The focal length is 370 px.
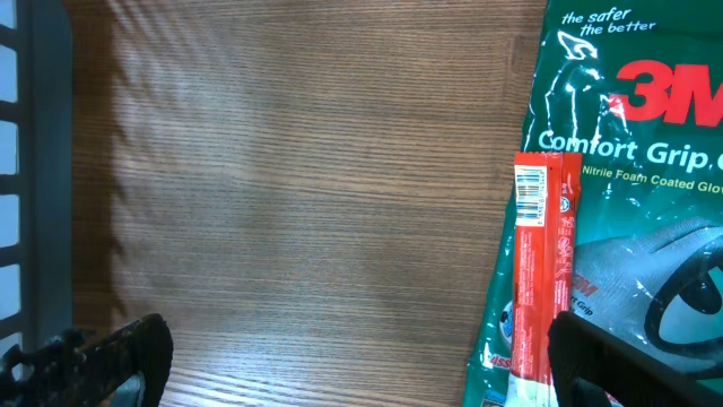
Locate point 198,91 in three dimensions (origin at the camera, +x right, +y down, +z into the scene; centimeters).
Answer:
(-10.1, -7.0, 22.6)

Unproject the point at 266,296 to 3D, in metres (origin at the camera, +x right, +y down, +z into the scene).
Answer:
(-0.060, 0.058, 0.229)

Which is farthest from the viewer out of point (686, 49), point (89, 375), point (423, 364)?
point (423, 364)

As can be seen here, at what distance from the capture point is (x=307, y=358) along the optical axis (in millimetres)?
229

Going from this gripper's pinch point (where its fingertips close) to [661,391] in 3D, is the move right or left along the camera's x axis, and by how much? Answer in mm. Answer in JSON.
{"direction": "right", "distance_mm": 51}

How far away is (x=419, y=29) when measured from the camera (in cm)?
21.2

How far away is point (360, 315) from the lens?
225 mm

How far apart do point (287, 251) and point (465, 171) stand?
0.386ft

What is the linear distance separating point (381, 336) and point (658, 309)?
0.476 ft

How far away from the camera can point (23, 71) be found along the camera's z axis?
0.649 ft

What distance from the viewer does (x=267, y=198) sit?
22.6 cm

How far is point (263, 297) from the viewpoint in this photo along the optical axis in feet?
0.754

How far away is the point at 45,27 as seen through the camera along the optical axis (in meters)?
0.213

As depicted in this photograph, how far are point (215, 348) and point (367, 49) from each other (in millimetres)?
209

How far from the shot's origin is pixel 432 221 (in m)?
0.217

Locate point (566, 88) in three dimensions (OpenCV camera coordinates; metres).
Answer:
(0.108, -0.061, 0.192)

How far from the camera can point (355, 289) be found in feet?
0.735

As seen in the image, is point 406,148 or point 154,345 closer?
point 154,345

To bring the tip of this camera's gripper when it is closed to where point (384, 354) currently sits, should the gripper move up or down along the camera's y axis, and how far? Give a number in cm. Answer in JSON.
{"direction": "down", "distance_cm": 5.8}

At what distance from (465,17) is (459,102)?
48mm

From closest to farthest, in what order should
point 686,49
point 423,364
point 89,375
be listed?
point 89,375, point 686,49, point 423,364

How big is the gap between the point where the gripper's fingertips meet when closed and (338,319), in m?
0.137

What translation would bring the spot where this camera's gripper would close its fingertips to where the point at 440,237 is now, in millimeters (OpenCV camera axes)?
(47, -14, 122)

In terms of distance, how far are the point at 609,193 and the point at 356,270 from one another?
0.143 metres

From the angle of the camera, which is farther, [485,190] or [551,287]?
[485,190]

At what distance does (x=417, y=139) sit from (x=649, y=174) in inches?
4.63
